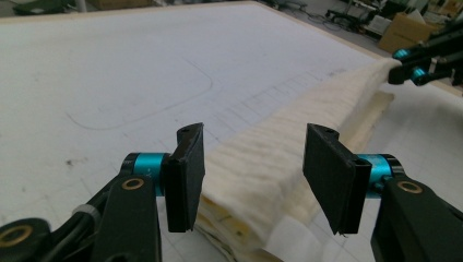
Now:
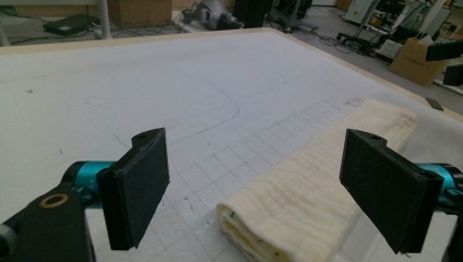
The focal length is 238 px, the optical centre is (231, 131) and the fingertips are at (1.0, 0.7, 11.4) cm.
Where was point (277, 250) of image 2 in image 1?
[241, 228]
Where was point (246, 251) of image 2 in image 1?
[208, 233]
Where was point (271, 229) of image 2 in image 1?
[235, 206]
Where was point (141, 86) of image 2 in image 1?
[103, 61]
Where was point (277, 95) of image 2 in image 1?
[256, 68]
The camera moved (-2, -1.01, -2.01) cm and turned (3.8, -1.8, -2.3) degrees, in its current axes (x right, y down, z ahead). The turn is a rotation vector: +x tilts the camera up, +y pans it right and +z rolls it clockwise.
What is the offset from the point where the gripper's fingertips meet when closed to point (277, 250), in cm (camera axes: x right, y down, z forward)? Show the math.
Same point in image 1: (241, 228)
Lens distortion: small
Corrected for the turn = (241, 228) rotated by (-3.8, 1.8, 2.3) degrees = (245, 248)
Parallax in x = 245 − 277 = -32 px
Pixels from centre = 245 − 231 = 14 px
Depth = (focal length × move right − pixels from centre × move ahead) ÷ parallax = (238 × (-2) − 14 × (-2.01)) ÷ (-32) = (-476 − (-28.14)) ÷ (-32) = -447.86 ÷ (-32) = 14.0 cm
Right of the camera = (x − centre x) × depth ÷ focal length = (277 − 231) × 14.0 ÷ 238 = 2.7 cm
Down from the camera = (y − centre y) × depth ÷ focal length = (250 − 131) × 14.0 ÷ 238 = 7.0 cm
Offset = (right, down, depth) − fingertips = (2.7, 7.0, 14.0) − (1.0, 0.7, 11.4) = (1.7, 6.3, 2.6) cm
Between the fingers? no
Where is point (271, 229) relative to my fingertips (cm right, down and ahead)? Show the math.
Same point in image 1: (235, 206)
Lens distortion: small
Corrected for the turn = (235, 206) rotated by (-3.8, 1.8, 2.3) degrees = (239, 224)
Parallax in x = 239 − 271 = -32 px
Pixels from centre = 239 − 231 = 8 px
Depth = (focal length × move right − pixels from centre × move ahead) ÷ parallax = (238 × (-2) − 8 × (-2.01)) ÷ (-32) = (-476 − (-16.08)) ÷ (-32) = -459.92 ÷ (-32) = 14.4 cm
Right of the camera = (x − centre x) × depth ÷ focal length = (271 − 231) × 14.4 ÷ 238 = 2.4 cm
Down from the camera = (y − centre y) × depth ÷ focal length = (229 − 131) × 14.4 ÷ 238 = 5.9 cm
Offset = (right, down, depth) − fingertips = (2.4, 5.9, 14.4) − (1.0, 0.7, 11.4) = (1.4, 5.2, 3.0) cm
Between the fingers? no
